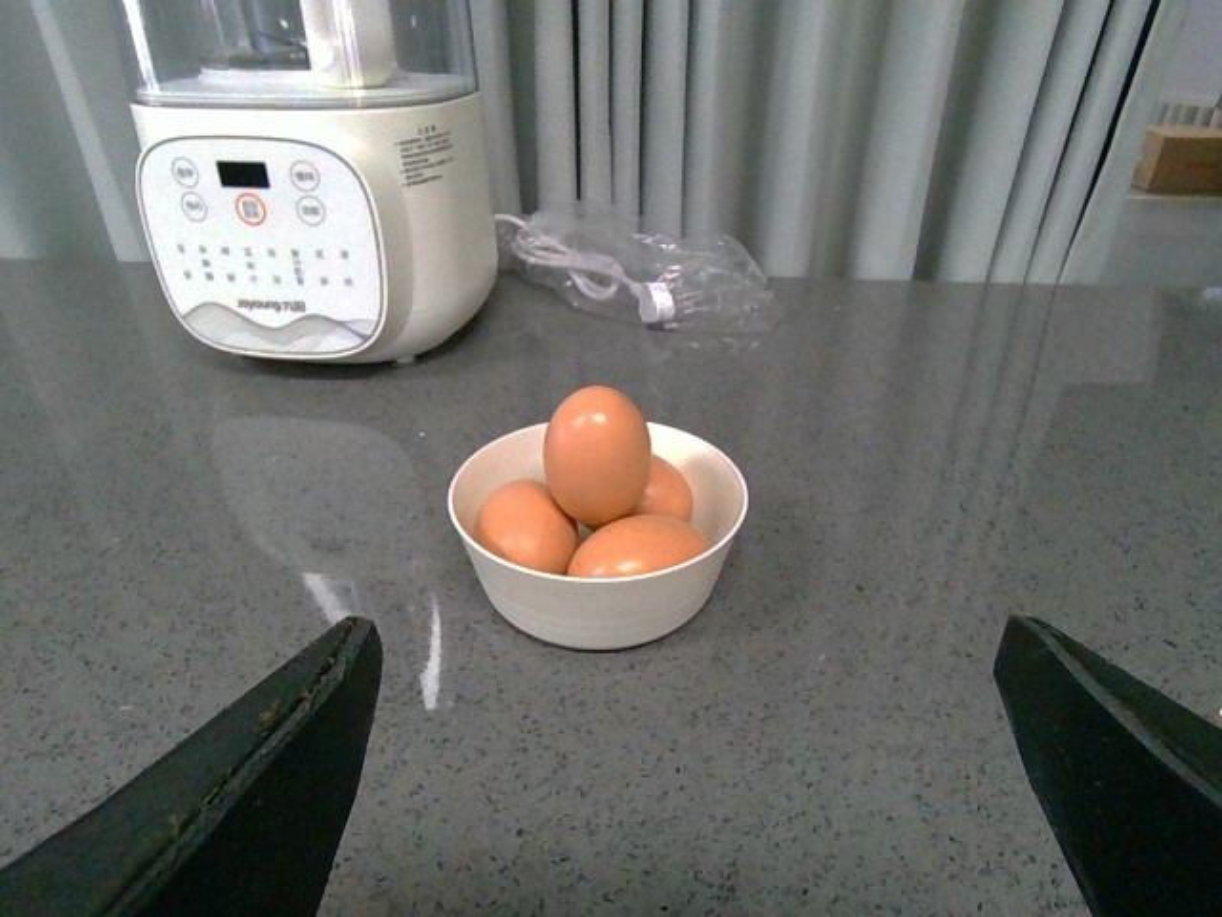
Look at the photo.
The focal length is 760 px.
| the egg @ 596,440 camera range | 279 mm. |
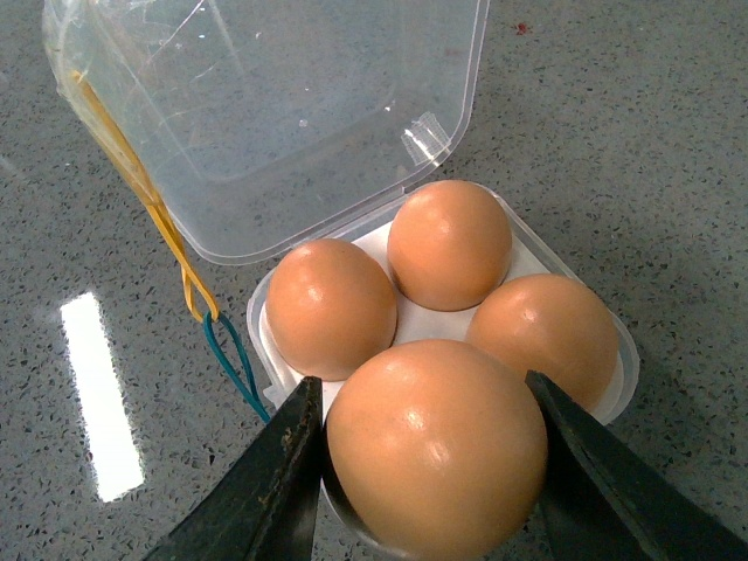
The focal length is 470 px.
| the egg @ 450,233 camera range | 138 mm. |
